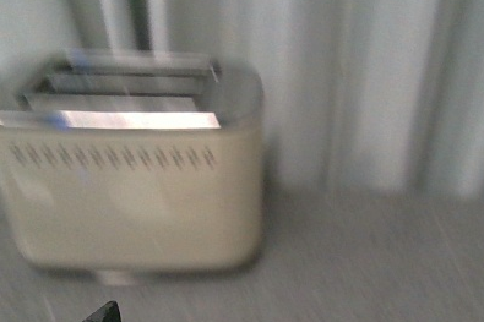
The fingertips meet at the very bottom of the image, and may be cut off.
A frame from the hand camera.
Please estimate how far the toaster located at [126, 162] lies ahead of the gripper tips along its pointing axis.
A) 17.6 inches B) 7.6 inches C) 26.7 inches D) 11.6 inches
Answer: D) 11.6 inches
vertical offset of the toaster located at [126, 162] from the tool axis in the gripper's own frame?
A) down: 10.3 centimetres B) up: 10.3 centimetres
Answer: A) down: 10.3 centimetres
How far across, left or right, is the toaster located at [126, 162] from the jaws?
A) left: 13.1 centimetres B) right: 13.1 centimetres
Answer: A) left: 13.1 centimetres
